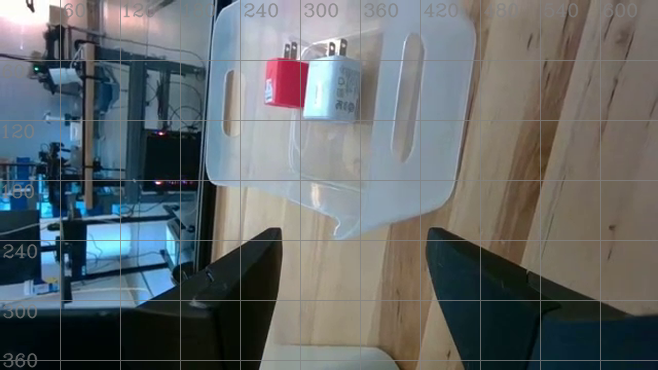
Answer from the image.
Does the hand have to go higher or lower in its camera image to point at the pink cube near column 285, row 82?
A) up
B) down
A) up

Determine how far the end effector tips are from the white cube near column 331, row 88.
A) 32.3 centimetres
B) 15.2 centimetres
B) 15.2 centimetres

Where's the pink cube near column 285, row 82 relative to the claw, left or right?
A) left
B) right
A) left

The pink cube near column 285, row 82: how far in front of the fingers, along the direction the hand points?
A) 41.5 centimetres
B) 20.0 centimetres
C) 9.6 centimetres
B) 20.0 centimetres

